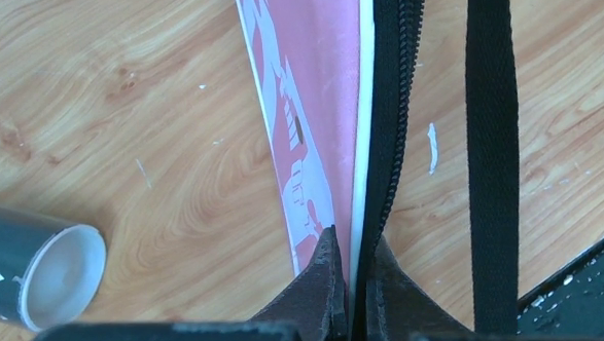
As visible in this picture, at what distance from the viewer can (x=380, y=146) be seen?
0.10 meters

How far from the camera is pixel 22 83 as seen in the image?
0.34m

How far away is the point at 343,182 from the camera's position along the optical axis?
0.10 m

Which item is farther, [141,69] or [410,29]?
[141,69]

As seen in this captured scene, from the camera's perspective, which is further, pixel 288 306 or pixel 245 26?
pixel 245 26

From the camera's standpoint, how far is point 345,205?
3.97 inches

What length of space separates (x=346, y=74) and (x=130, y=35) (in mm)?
270

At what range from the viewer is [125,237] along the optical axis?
1.035ft

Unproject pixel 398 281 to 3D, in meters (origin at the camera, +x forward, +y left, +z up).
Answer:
(0.096, -0.022, -0.025)

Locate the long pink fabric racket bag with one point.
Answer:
(302, 91)

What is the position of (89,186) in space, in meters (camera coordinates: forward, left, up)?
(0.324, 0.144, -0.011)

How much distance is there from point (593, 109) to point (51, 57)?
37.0 centimetres

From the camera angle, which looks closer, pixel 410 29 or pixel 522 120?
pixel 410 29

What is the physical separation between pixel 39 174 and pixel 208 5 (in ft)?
0.54

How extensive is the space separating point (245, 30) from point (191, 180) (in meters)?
0.11

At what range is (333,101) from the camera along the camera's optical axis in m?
0.11

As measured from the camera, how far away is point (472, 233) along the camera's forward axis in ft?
0.89

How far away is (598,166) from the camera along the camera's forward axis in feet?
0.85
